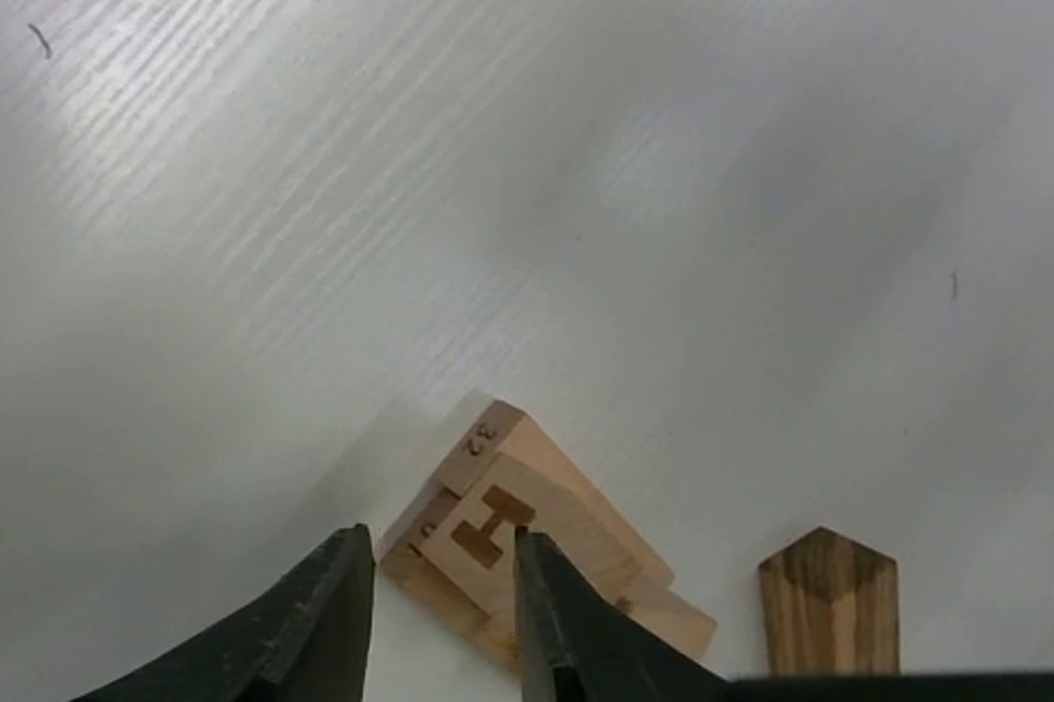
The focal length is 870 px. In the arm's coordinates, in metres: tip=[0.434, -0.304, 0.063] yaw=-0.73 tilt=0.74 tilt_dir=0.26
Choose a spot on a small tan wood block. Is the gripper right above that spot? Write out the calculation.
Small tan wood block: pixel (828, 586)
Spot straight below the gripper: (340, 470)
Error right in the picture ≈ 0.146 m
Error up in the picture ≈ -0.054 m
Picture right, in the arm's axes = (cos(yaw), sin(yaw)) = (cos(-0.73), sin(-0.73)) = (0.745, -0.667)
Picture up, in the arm's axes = (-sin(yaw), cos(yaw)) = (0.667, 0.745)
Move = error right × picture right + error up × picture up = 0.146 × (0.745, -0.667) + (-0.054) × (0.667, 0.745) = (0.073, -0.138) m
New position = tip + move = (0.434, -0.304) + (0.073, -0.138) = (0.507, -0.442) m
Length of the move = √(0.073² + (-0.138)²) = 0.156 m
Lined up (within 0.02 m)? 0.156 ≥ 0.02, so no
